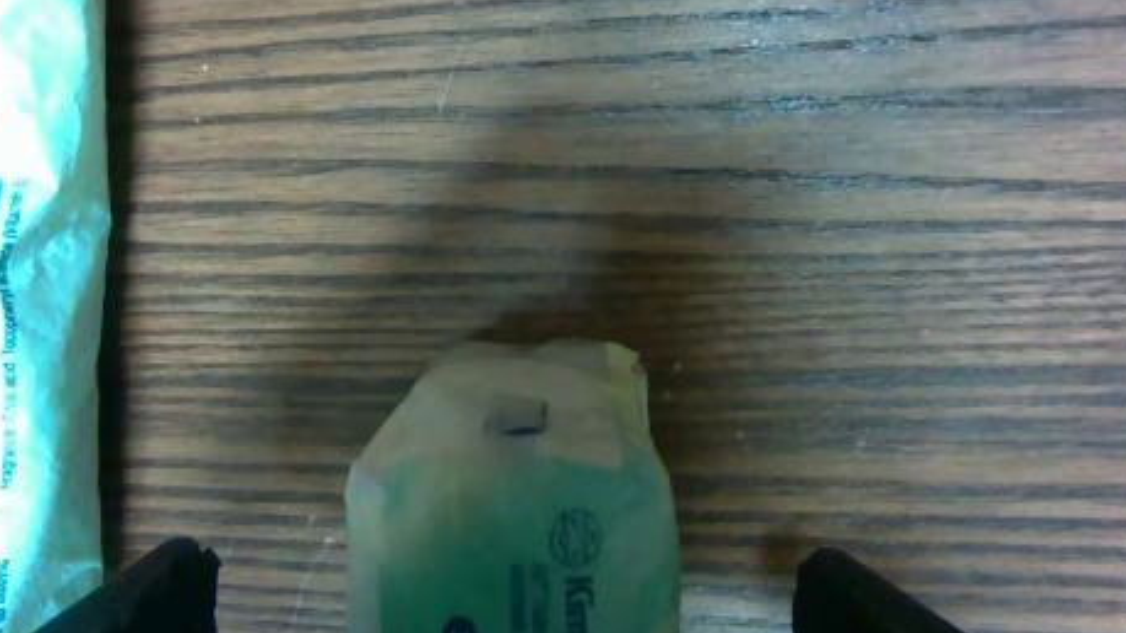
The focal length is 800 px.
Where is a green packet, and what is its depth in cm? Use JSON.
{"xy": [513, 536], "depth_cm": 5.9}
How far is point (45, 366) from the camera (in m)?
0.099
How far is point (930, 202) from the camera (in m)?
0.100
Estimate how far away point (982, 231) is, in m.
0.099
